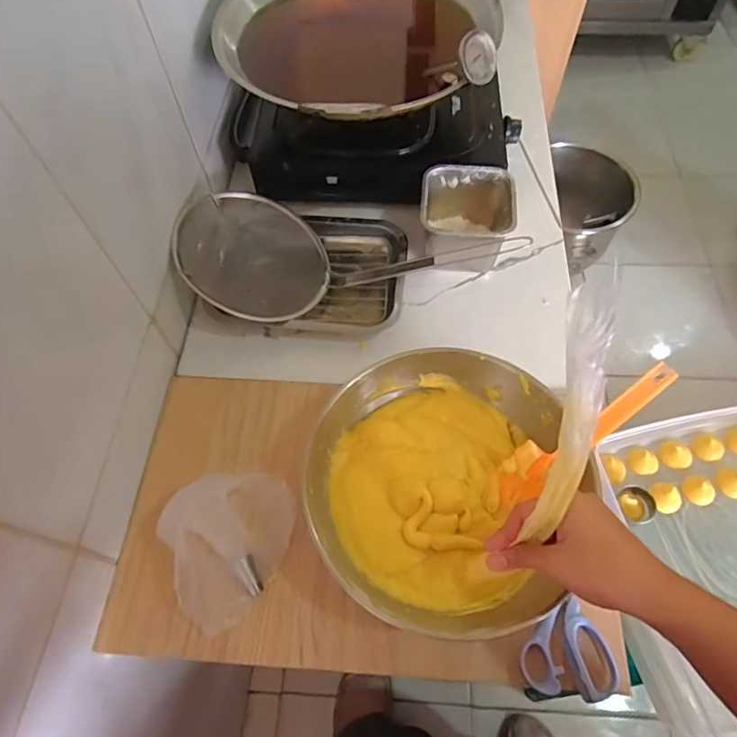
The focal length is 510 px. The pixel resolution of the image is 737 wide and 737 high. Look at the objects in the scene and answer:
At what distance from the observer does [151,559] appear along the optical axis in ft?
1.713

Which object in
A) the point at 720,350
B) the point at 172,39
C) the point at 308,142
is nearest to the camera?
the point at 172,39

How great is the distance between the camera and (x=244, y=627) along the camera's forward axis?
19.06 inches

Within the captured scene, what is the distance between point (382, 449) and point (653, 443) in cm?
45.7

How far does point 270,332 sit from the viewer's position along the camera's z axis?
653 millimetres

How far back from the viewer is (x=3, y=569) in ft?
1.186

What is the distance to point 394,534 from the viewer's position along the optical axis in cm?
48.0

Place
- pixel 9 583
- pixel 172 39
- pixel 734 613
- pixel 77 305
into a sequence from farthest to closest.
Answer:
pixel 172 39
pixel 77 305
pixel 9 583
pixel 734 613

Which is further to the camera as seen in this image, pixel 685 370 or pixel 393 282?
pixel 685 370

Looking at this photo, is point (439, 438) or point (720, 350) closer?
point (439, 438)

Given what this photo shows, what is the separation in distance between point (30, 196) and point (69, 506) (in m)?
0.255

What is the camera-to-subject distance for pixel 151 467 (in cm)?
56.6

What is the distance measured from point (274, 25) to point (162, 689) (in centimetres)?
125.0

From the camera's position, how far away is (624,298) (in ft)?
5.147

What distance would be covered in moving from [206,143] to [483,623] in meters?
0.659

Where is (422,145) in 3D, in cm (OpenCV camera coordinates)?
(7.4, -30.8, 70.2)

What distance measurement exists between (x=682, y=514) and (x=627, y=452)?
0.102m

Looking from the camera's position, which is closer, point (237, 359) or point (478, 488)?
point (478, 488)

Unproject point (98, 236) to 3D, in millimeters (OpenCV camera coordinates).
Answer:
(-245, -119, 459)

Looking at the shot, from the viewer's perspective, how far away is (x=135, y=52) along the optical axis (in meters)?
0.507

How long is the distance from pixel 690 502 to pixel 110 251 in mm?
776

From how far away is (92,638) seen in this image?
0.484m

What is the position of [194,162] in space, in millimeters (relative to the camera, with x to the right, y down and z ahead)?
(-224, -264, 650)
